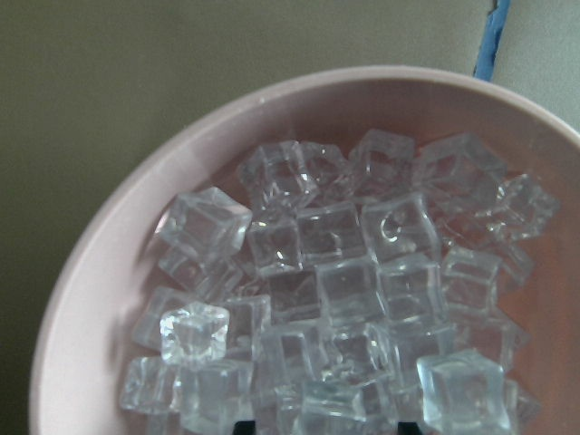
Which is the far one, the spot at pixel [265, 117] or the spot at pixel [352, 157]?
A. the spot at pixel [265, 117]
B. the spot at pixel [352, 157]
B. the spot at pixel [352, 157]

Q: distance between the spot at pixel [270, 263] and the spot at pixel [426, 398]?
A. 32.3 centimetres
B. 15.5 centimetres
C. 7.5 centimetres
C. 7.5 centimetres

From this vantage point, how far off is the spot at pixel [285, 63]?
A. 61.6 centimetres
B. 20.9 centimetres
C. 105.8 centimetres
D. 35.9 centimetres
B. 20.9 centimetres

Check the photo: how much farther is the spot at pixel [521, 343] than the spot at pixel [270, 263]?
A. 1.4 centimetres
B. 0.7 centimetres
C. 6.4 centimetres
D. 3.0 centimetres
D. 3.0 centimetres

